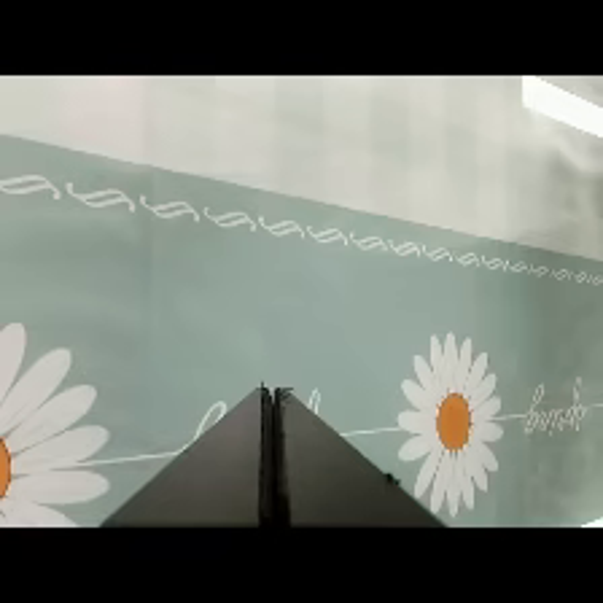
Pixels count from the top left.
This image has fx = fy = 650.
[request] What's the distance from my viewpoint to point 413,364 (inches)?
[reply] Point 413,364 sits about 16.6 inches away.
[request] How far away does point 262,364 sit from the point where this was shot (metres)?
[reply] Point 262,364 sits about 0.342 metres away.
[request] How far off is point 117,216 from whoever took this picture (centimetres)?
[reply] Maybe 29.3 centimetres.
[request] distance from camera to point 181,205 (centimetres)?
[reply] 31.5 centimetres, roughly.
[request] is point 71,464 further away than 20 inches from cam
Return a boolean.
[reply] False
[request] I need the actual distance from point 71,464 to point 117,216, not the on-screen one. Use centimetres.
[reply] That's roughly 11.0 centimetres.
